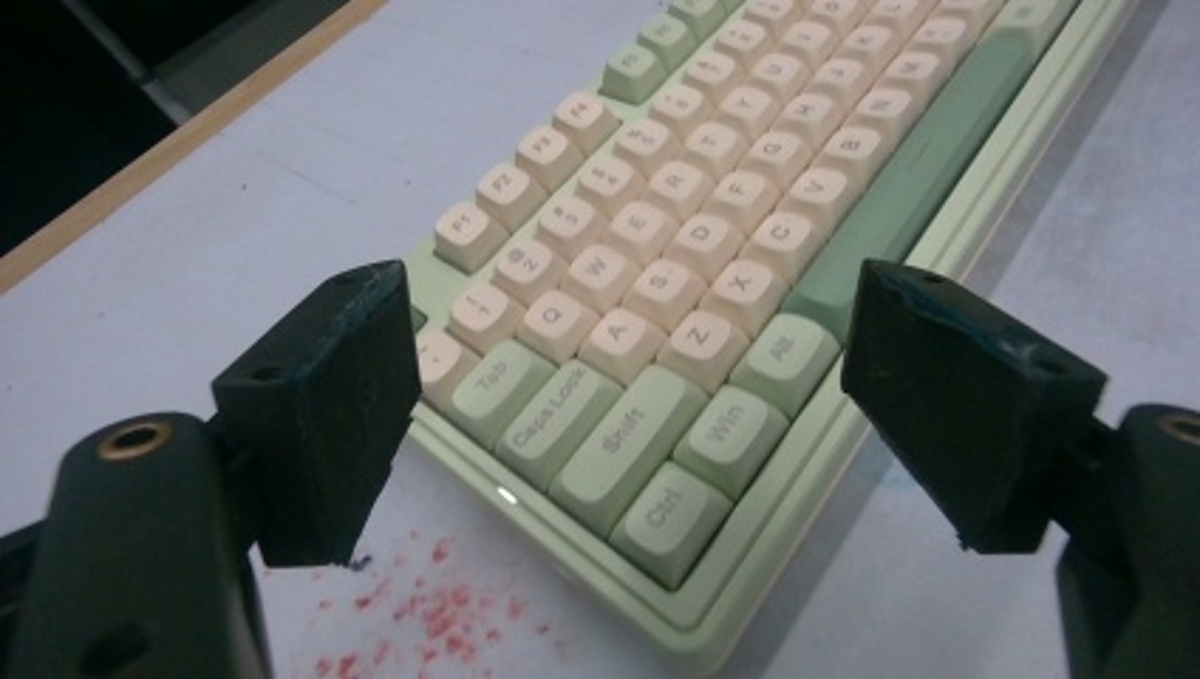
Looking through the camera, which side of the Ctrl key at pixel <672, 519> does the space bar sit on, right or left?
right
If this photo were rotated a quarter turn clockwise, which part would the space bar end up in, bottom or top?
bottom
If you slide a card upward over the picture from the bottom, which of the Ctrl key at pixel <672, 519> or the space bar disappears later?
the space bar
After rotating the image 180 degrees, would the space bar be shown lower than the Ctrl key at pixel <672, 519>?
yes
